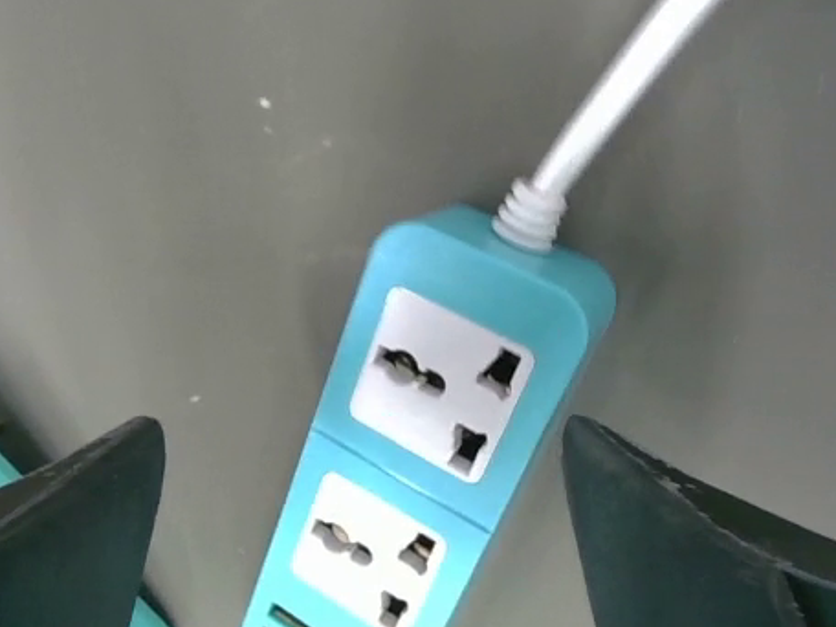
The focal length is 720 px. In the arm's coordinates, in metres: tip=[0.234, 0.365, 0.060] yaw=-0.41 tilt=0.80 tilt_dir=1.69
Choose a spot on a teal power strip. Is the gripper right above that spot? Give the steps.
Teal power strip: pixel (455, 369)
Where the gripper would land: (400, 408)
Error right in the picture ≈ 0.014 m
Error up in the picture ≈ 0.011 m
Picture right, in the arm's axes = (cos(yaw), sin(yaw)) = (cos(-0.41), sin(-0.41)) = (0.917, -0.399)
Picture up, in the arm's axes = (-sin(yaw), cos(yaw)) = (0.399, 0.917)
Move = error right × picture right + error up × picture up = 0.014 × (0.917, -0.399) + 0.011 × (0.399, 0.917) = (0.017, 0.005) m
Target = tip + move = (0.234, 0.365) + (0.017, 0.005) = (0.251, 0.370) m
Distance to move = √(0.017² + 0.005²) = 0.018 m
Lined up (within 0.02 m)? 0.018 < 0.02, so yes
